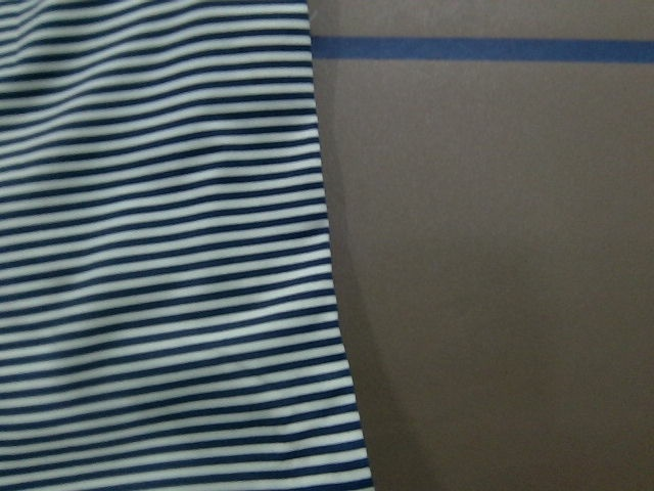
Seen from the camera, point (18, 286) lies at a depth of 7.4 inches.
The estimated distance from point (451, 97) to point (586, 337) is 4.4 inches.
Point (586, 337) has a depth from the camera of 7.5 inches.
Point (195, 437) appears at a camera distance of 7.2 inches.
Measured from the camera, point (451, 97) is 7.8 inches away.
The distance between the lens and point (6, 358) is 7.3 inches.
